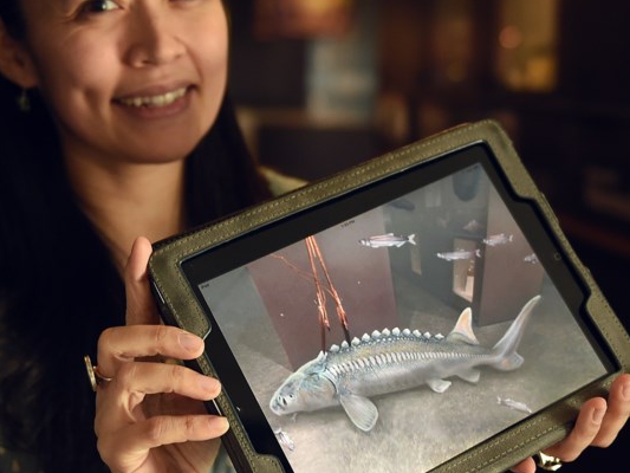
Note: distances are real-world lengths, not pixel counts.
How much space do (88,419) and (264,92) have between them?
1215 cm

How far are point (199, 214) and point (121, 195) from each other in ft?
0.37

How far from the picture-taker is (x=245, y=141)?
1.33 metres

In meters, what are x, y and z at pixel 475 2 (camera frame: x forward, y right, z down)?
(3.89, 0.63, -0.92)

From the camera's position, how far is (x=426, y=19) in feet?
16.0

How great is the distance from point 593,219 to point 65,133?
1772mm

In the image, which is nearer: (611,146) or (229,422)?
(229,422)

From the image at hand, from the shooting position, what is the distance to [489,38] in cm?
371

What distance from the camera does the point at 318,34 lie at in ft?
29.9

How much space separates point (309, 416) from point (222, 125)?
631 mm

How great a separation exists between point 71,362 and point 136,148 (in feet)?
0.77

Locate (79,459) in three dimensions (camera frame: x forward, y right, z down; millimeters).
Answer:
(1041, -238, 226)

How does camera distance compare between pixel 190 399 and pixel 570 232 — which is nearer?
pixel 190 399

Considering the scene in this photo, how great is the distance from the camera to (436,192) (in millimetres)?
829

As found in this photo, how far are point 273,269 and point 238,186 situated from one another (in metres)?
0.52

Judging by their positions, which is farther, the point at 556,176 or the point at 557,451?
the point at 556,176

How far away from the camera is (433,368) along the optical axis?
816 millimetres

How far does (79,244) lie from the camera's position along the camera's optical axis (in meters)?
1.15

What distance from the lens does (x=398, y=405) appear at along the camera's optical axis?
31.5 inches

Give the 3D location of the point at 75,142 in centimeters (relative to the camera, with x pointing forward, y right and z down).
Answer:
(118, -28, -11)

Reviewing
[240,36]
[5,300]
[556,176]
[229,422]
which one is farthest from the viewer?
[240,36]

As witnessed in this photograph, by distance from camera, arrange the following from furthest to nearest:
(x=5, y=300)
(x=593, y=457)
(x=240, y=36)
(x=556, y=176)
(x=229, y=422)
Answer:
(x=240, y=36) > (x=556, y=176) > (x=593, y=457) > (x=5, y=300) > (x=229, y=422)

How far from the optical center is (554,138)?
114 inches
